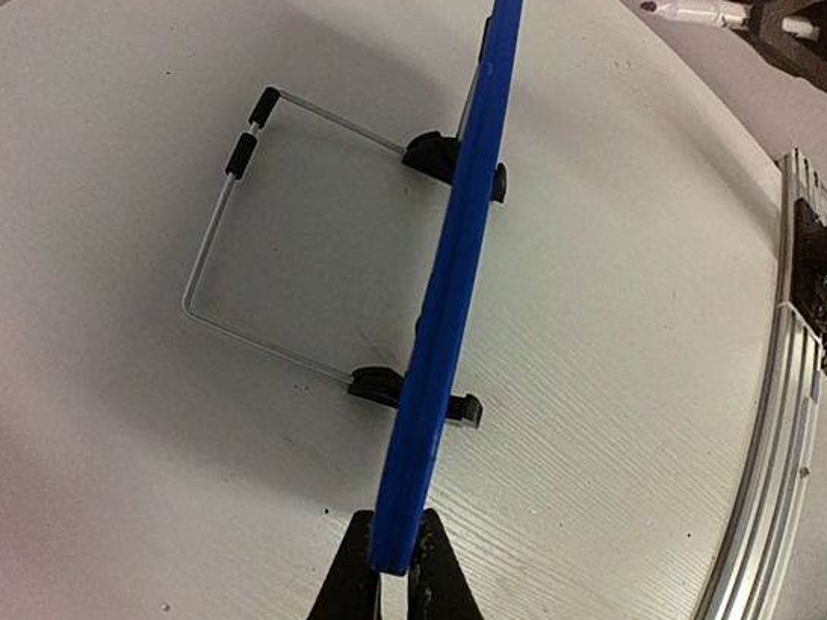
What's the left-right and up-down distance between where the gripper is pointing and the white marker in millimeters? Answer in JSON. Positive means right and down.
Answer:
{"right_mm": 116, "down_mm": -106}
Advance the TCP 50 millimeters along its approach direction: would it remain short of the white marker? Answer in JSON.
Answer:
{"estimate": true}
